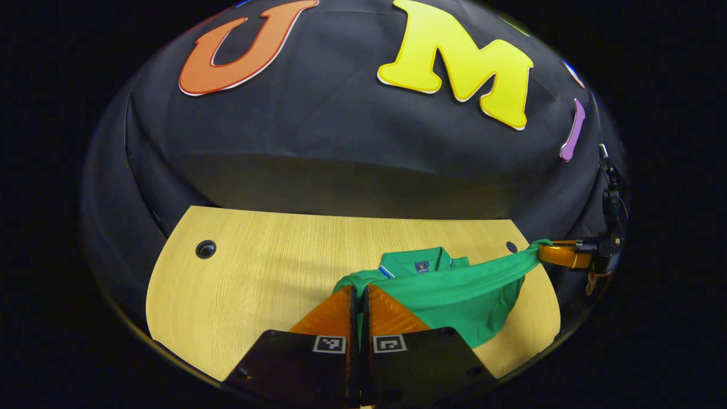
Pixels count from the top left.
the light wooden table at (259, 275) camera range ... 30 cm
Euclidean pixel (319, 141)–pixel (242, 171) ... 18 cm
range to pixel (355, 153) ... 32 cm
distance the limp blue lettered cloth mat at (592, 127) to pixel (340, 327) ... No limp blue lettered cloth mat visible
